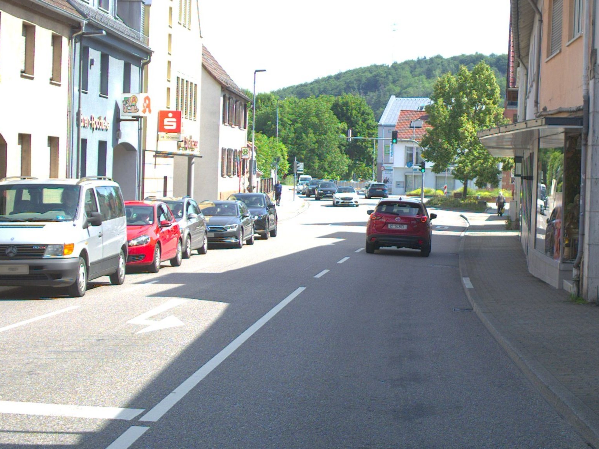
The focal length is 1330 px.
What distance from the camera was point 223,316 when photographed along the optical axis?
17726mm

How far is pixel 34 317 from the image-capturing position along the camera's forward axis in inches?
674

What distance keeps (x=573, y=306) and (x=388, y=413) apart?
10499 millimetres

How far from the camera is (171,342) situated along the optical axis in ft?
46.2

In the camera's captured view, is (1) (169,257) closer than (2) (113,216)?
No

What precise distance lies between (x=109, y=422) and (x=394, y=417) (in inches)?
85.4

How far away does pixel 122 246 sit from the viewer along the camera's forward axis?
21208 millimetres

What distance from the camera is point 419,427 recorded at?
9495 mm

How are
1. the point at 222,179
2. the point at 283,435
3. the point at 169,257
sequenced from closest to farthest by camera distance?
the point at 283,435 → the point at 169,257 → the point at 222,179

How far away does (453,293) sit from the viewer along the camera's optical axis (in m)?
24.6

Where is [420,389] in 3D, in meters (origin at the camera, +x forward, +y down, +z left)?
(11.49, 1.42, -1.05)

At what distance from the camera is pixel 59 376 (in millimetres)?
11215

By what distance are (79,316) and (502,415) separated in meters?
7.95

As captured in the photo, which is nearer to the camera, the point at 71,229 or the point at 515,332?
the point at 515,332

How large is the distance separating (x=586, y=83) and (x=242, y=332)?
973 centimetres

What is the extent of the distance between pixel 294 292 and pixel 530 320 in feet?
17.8

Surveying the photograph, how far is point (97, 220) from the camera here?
2069cm

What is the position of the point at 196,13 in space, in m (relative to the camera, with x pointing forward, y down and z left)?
(49.41, -7.75, 3.80)

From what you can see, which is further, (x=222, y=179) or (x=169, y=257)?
(x=222, y=179)

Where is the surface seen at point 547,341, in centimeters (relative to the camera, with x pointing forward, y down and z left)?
(1533, 134, -285)

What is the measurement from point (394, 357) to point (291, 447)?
5.68 meters

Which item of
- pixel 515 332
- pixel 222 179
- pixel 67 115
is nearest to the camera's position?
pixel 515 332

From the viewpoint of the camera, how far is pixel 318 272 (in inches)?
1131
